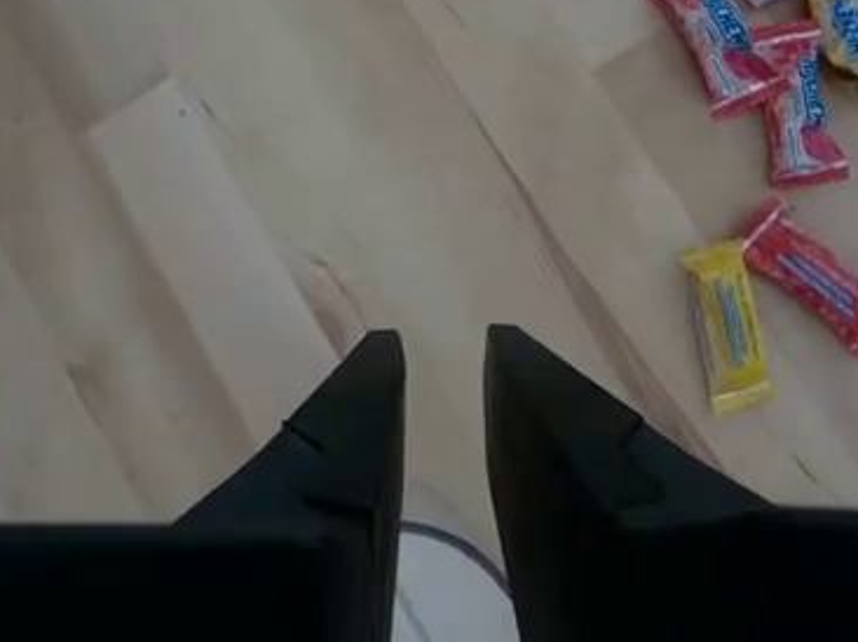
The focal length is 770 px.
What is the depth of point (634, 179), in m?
0.286
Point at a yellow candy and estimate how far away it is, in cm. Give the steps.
Location: (739, 385)
Edges: (710, 247), (744, 405)
Apparent size = sqrt((744 - 710)^2 + (405 - 247)^2) = 162 px
Actual size ≈ 5.7 cm
Depth = focal length * actual size / apparent size = 770 * 5.7 / 162 = 27.1 cm
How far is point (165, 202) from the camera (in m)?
0.295
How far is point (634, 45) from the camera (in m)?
0.292
